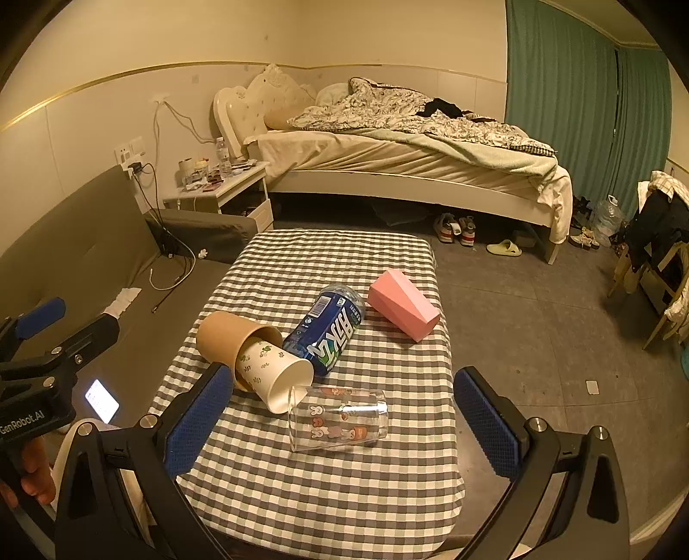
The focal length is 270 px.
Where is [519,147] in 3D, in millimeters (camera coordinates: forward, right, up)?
(1033, 921, 746)

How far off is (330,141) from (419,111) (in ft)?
2.247

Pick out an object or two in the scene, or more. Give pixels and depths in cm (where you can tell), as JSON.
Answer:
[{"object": "checked table", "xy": [327, 494], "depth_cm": 21.4}, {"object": "white paper cup", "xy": [275, 374], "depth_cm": 25.7}, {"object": "clear glass cup", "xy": [338, 419]}]

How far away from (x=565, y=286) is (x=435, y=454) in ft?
5.072

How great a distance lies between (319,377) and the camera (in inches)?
12.81

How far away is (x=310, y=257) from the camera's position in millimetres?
520

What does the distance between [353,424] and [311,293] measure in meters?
0.257

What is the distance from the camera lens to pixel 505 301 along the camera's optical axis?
3.669 feet

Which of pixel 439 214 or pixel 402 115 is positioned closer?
pixel 402 115

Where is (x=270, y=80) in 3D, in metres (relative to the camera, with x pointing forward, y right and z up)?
(1.533, -0.577, 1.617)

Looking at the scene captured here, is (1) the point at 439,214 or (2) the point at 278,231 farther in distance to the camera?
(1) the point at 439,214

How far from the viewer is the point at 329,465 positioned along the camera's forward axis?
240 millimetres

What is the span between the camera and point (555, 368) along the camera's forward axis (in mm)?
812

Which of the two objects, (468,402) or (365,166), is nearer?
(468,402)

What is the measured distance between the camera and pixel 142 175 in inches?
34.75

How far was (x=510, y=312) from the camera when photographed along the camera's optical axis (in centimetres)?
106.7

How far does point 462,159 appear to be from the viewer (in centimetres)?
113.4

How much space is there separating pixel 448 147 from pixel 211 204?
1.168 m
